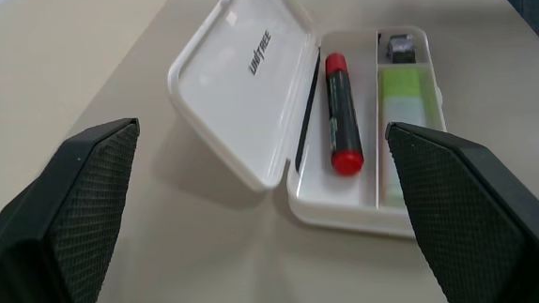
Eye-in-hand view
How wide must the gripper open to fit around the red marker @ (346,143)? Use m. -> I'd say 0.016 meters.
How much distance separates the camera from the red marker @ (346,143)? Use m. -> I'd estimate 0.210 meters.
